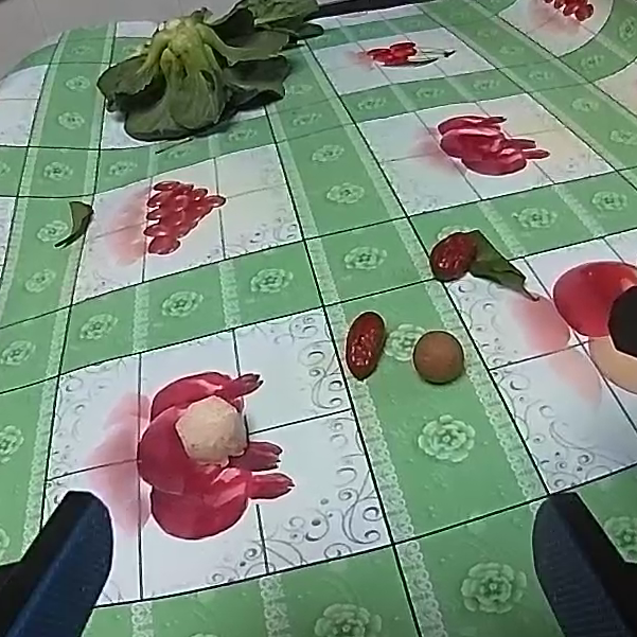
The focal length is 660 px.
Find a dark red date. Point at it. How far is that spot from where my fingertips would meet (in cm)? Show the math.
Where the fingertips would meet: at (321, 496), depth ≈ 13.1 cm
Dark red date: at (365, 343), depth ≈ 28.3 cm
Forward = object depth - fingertip depth = 28.3 - 13.1 = 15.2 cm
Right of the fingertips ≈ 1.8 cm
Down from the fingertips ≈ -2.7 cm
Straight-line distance = sqrt(forward^2 + right^2 + down^2) = sqrt(15.2^2 + 1.8^2 + (-2.7)^2) = 15.5 cm
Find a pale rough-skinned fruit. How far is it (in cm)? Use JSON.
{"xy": [211, 432], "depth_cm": 25.4}
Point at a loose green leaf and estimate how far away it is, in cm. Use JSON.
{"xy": [497, 269], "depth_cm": 32.0}
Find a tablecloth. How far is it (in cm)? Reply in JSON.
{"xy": [436, 626], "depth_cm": 19.8}
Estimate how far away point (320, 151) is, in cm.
44.3
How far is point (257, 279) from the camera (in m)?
0.348
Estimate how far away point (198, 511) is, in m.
0.247
